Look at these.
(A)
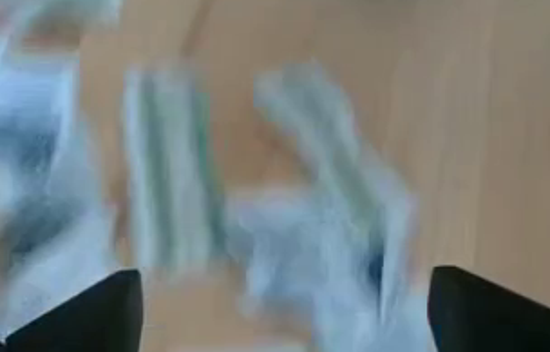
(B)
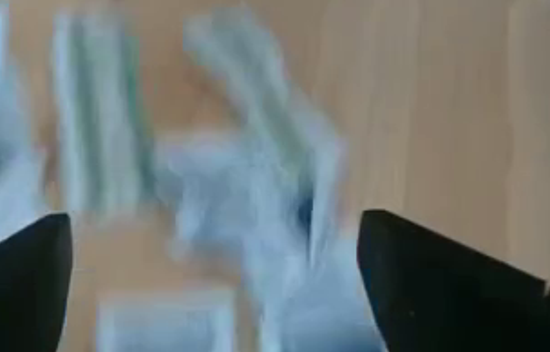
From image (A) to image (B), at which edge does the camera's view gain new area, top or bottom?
bottom

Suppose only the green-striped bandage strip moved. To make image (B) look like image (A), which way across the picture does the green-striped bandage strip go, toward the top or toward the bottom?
toward the bottom

